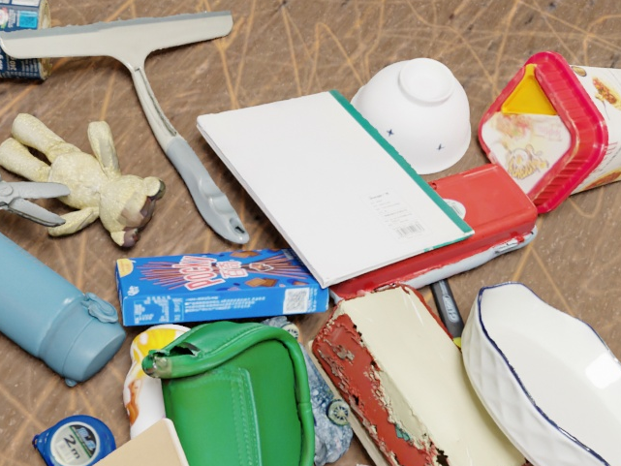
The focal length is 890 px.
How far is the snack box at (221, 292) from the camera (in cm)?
70.2
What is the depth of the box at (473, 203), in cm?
75.8
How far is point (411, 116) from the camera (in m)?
0.782
